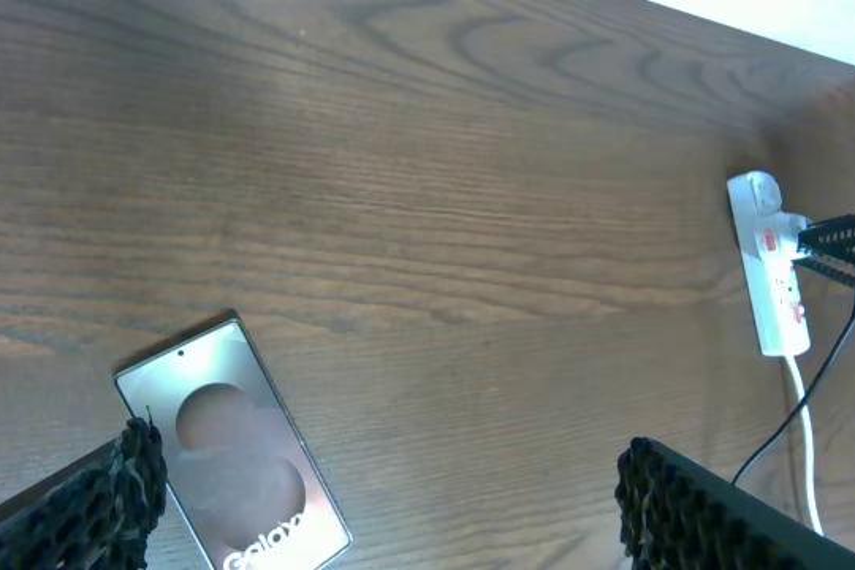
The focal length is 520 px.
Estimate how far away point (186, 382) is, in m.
0.302
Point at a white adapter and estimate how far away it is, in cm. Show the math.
Pixel: (768, 228)
Edges: (761, 173), (799, 353)
Size in the image = √((799 − 761)² + (353 − 173)²) = 184 px
Actual size ≈ 20.2 cm
Distance from the camera = focal length × actual size ÷ size in the image = 520 × 20.2 ÷ 184 = 57.1 cm
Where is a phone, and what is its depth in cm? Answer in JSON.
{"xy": [247, 490], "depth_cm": 30.8}
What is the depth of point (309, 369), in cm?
34.5
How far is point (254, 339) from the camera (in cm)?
33.3
